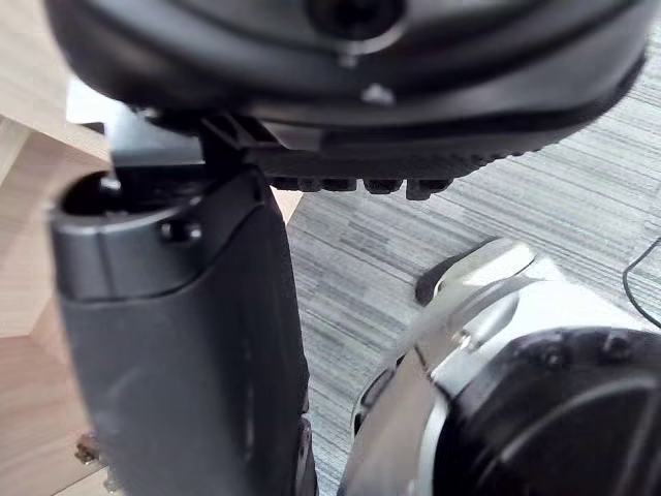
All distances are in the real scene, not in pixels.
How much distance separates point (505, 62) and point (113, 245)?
0.06 meters

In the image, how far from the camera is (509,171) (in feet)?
1.84

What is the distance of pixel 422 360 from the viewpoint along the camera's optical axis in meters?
0.12

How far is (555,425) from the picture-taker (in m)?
0.08

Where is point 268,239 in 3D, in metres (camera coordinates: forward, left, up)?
(0.066, 0.015, 0.003)

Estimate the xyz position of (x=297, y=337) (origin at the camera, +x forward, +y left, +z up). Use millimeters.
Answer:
(78, 10, -21)

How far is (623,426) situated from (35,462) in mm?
587

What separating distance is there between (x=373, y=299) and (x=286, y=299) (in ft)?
1.67

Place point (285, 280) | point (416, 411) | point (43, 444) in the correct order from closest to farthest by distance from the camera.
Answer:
point (285, 280) → point (416, 411) → point (43, 444)

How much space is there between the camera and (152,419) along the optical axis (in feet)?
0.16

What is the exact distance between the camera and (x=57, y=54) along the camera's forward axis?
0.697 ft

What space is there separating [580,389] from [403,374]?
0.193 ft

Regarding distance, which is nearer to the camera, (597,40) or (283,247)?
(597,40)

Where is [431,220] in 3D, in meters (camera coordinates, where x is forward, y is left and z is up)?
(0.573, -0.174, 0.061)

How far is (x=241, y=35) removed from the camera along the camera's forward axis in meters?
0.04

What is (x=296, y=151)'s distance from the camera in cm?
6.8

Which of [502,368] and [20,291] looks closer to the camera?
[502,368]

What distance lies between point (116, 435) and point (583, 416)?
98mm

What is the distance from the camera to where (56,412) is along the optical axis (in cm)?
46.3

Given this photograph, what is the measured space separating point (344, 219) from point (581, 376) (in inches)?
21.19

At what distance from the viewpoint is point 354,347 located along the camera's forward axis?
56.3 centimetres

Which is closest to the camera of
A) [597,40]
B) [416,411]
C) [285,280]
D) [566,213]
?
[597,40]

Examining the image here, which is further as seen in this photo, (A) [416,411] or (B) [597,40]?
(A) [416,411]
